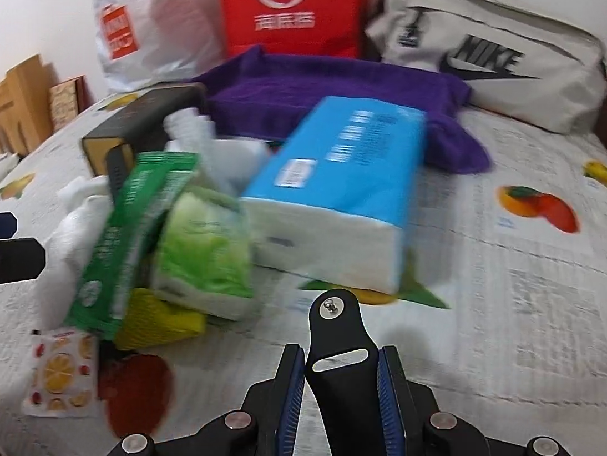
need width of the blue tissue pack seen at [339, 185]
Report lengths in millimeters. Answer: 89 mm
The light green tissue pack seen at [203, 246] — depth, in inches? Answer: 6.7 in
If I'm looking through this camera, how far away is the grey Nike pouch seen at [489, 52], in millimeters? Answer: 357 mm
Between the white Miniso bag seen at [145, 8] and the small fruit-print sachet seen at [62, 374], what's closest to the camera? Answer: the small fruit-print sachet
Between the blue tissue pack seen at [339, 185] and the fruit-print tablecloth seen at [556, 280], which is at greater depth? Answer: the fruit-print tablecloth
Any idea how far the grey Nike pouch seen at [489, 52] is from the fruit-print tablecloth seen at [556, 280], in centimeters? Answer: 33.3 cm
